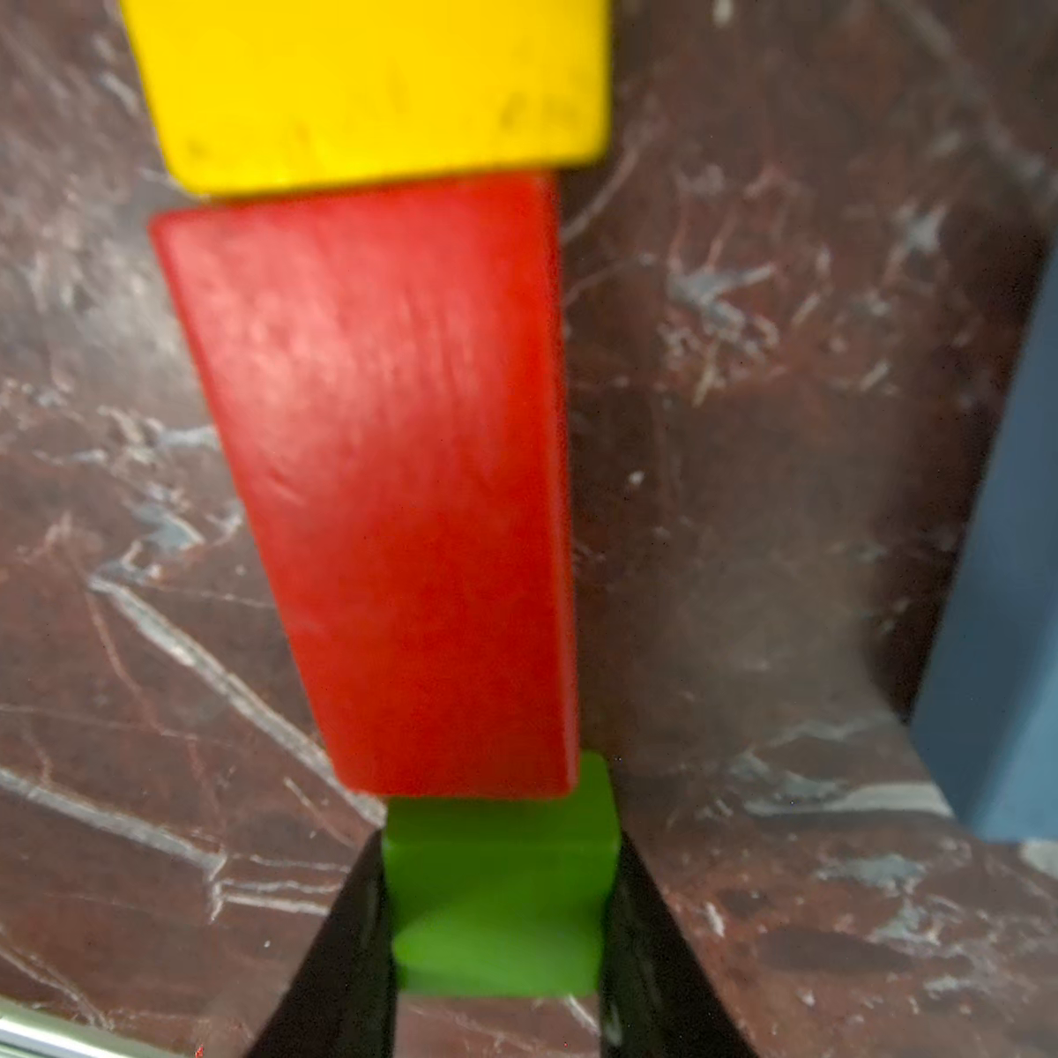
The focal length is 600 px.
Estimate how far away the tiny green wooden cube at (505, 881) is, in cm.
7.9
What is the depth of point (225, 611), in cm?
7.9
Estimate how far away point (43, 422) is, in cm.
6.8
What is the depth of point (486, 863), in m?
0.076
